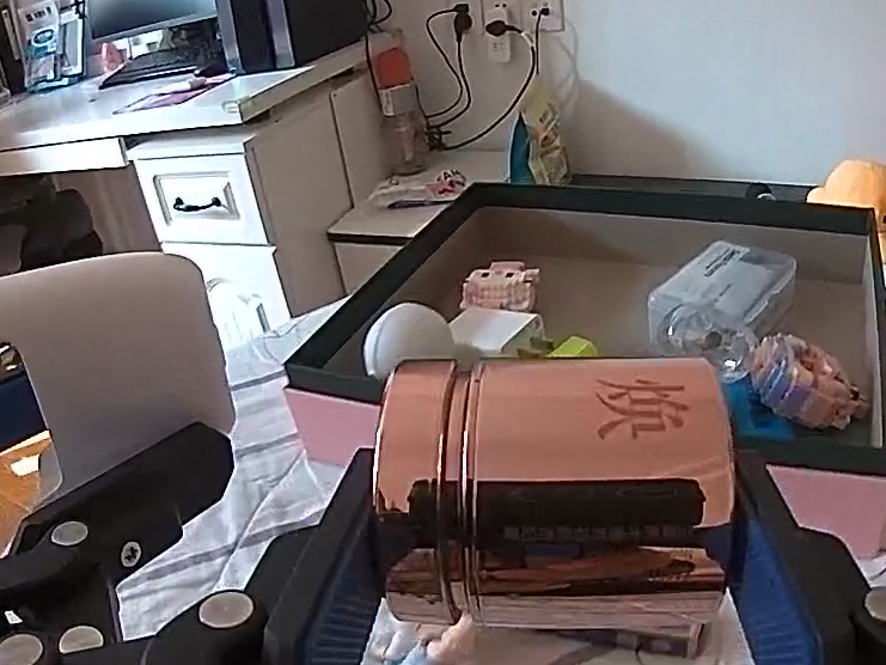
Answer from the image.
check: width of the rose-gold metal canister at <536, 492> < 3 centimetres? no
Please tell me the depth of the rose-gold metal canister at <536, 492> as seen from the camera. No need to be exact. 10 centimetres
